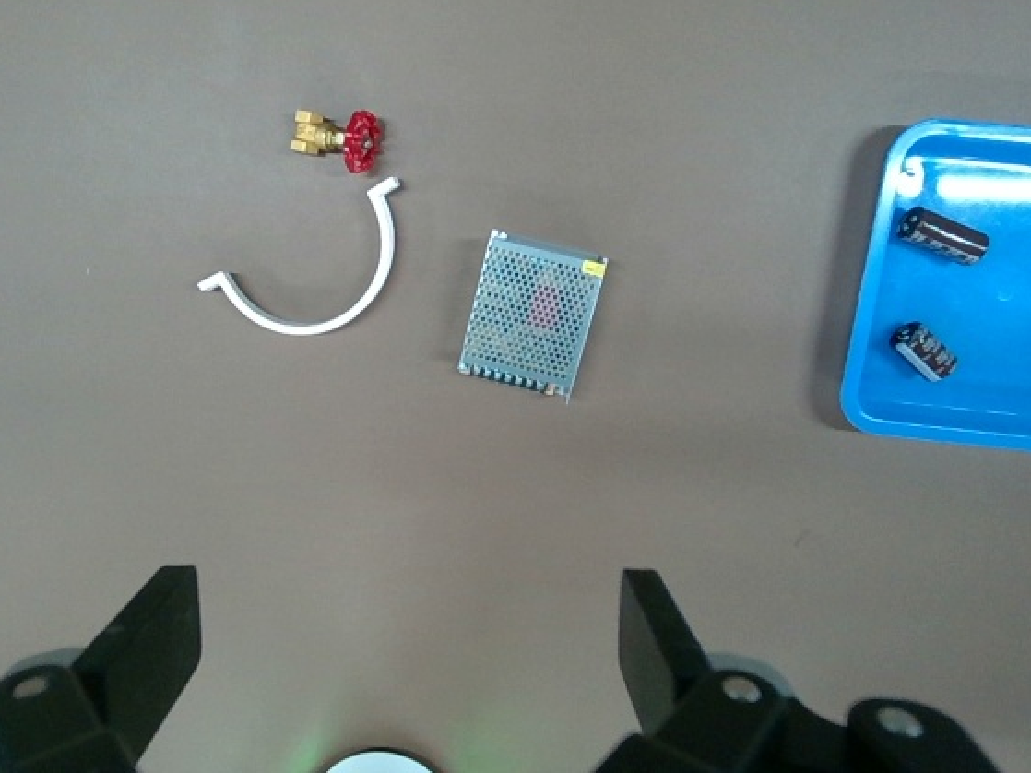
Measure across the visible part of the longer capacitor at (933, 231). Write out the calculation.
Real size ≈ 7.0 cm
Edge pixels: (903, 220), (985, 252)
Apparent size = √((985 − 903)² + (252 − 220)²) = 88 px
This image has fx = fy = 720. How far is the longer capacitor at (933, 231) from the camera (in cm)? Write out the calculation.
Distance from the camera = focal length × real size / apparent size = 720 × 7.0 / 88 = 57.3 cm
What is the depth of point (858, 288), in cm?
62.3
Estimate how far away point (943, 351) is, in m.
0.599
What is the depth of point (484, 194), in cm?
62.5
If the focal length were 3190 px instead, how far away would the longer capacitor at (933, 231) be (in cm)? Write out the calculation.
Distance from the camera = focal length × real size / apparent size = 3190 × 7.0 / 88 = 253.8 cm
